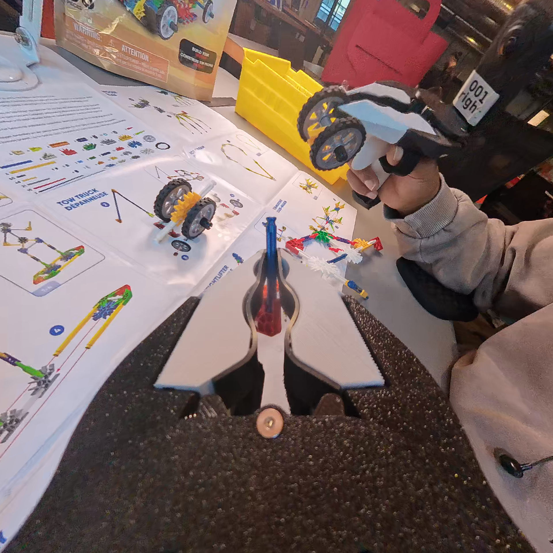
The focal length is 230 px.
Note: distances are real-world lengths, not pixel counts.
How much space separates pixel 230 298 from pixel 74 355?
12.3cm

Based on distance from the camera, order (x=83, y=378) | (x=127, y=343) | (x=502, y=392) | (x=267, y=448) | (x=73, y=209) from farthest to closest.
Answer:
(x=502, y=392) > (x=73, y=209) > (x=127, y=343) > (x=83, y=378) > (x=267, y=448)

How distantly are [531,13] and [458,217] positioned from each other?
187mm

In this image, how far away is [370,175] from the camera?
0.899 ft

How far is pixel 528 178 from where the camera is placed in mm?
2572

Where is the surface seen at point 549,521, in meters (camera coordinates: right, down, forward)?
(0.189, 0.170, 0.161)

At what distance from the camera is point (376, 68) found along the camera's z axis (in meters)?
0.797

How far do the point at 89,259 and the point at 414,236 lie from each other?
38.4cm

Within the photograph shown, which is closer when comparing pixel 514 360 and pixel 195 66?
pixel 514 360

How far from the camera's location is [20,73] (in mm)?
260

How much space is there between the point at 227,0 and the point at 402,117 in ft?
1.263

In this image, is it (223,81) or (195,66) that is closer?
(195,66)

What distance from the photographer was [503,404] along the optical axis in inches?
8.77

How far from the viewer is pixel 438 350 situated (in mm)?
315

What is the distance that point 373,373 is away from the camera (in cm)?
6.7

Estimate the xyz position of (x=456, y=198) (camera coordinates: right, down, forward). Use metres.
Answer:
(0.243, -0.105, 0.313)

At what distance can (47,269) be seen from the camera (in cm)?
16.5

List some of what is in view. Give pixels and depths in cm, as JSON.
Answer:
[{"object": "blue rod", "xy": [271, 239], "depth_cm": 13.1}, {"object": "toy box", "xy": [134, 38], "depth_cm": 34.7}, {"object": "yellow gear", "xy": [185, 206], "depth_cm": 22.0}, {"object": "instruction sheet", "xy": [90, 269], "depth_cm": 17.7}, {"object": "red connector", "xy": [268, 321], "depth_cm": 13.4}]
